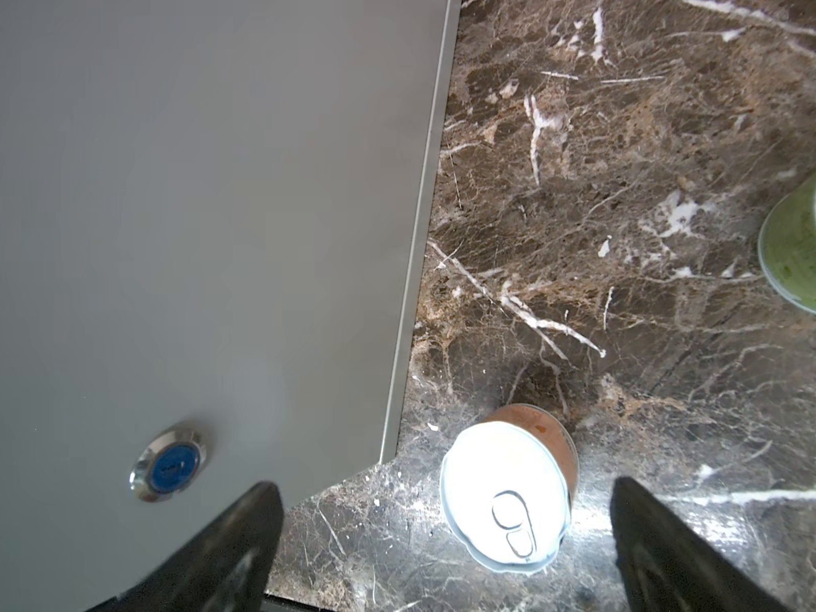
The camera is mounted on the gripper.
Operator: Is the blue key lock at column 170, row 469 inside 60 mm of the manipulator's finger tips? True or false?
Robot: False.
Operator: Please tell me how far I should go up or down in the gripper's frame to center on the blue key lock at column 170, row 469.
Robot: 28 mm down.
